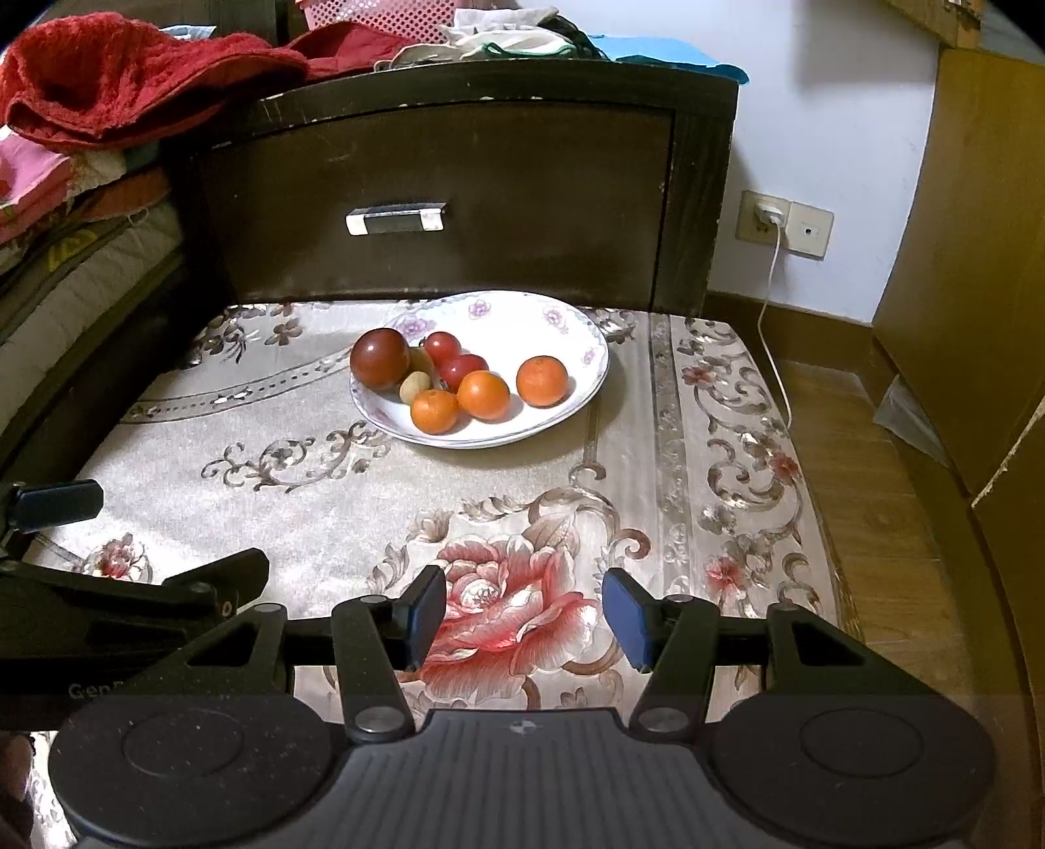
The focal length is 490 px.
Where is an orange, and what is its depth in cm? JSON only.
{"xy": [542, 381], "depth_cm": 31.0}
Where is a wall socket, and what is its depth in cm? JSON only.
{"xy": [807, 231], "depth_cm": 64.7}
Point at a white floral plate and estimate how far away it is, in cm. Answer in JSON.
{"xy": [509, 328], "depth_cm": 38.2}
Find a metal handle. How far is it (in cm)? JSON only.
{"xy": [400, 216], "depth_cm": 36.2}
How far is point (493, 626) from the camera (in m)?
0.229
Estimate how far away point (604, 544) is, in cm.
25.9
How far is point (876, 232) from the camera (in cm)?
61.1
